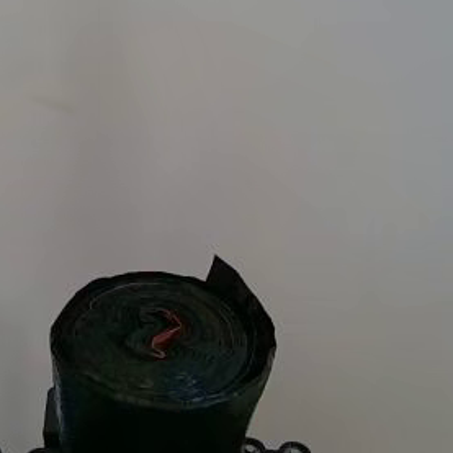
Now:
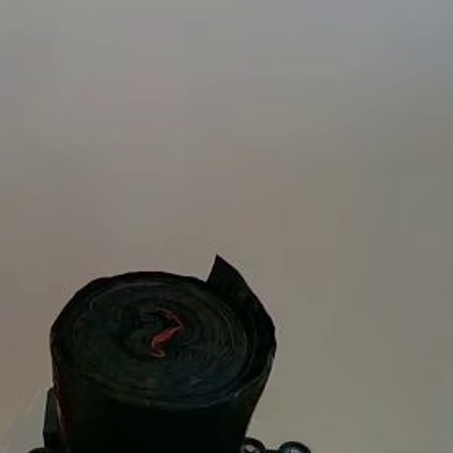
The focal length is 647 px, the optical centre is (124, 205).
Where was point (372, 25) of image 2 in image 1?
out of view
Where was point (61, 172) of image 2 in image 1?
[405, 313]
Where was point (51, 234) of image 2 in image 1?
[387, 387]
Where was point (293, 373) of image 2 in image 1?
out of view
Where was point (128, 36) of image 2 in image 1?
out of view
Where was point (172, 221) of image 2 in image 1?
out of view
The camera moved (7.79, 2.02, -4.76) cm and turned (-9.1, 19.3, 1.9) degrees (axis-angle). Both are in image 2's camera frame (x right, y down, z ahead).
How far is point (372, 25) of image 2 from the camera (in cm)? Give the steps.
Same point in image 1: out of view, so can't triangulate
Depth by eye ~ 40.5 cm
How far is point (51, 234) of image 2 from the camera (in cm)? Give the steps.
Same point in image 1: (387, 387)
Lens distortion: small
With the camera's turn undone = (387, 387) rotated by (9.1, -19.3, -1.9) degrees = (155, 266)
Parallax in x = 155 - 51 = 104 px
Pixels from centre = 155 - 124 = 31 px
Depth = (focal length * move right - pixels from centre * move ahead) / parallax = (647 * 7.79 - 31 * (-4.76)) / 104 = (5040.13 - (-147.56)) / 104 = 5187.69 / 104 = 49.9 cm
